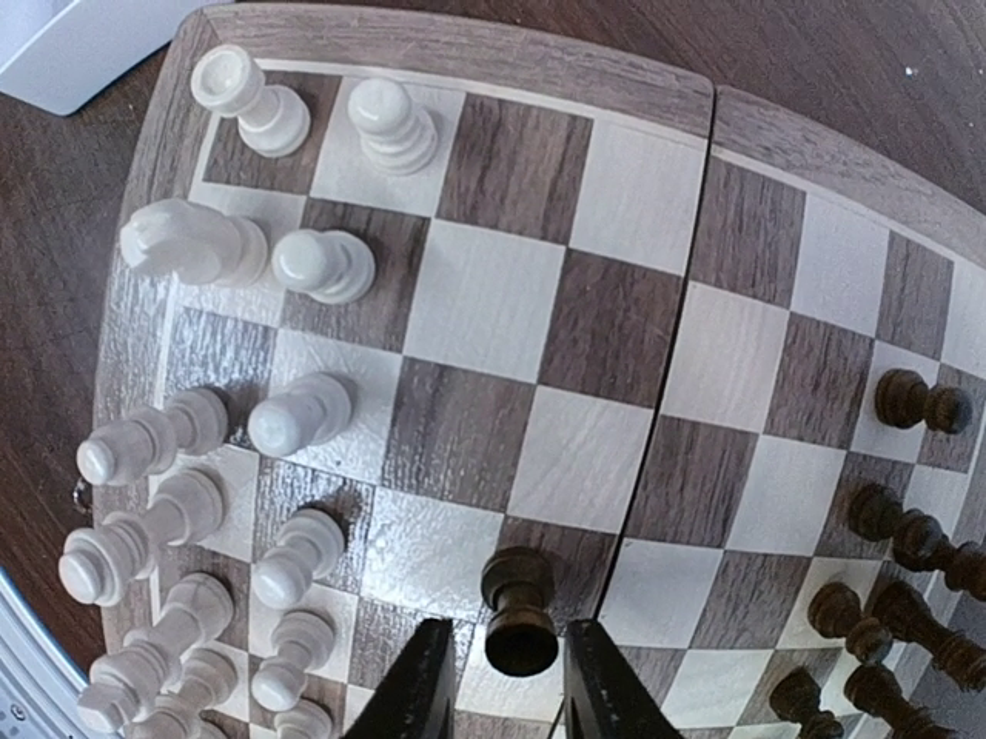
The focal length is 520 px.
end effector tip to the dark pawn at pixel (905,401) distance - 0.112m
the board at pixel (624,331) camera depth - 0.112m
TCP line-up move for the board at pixel (624,331) - Right 0.025m and up 0.049m
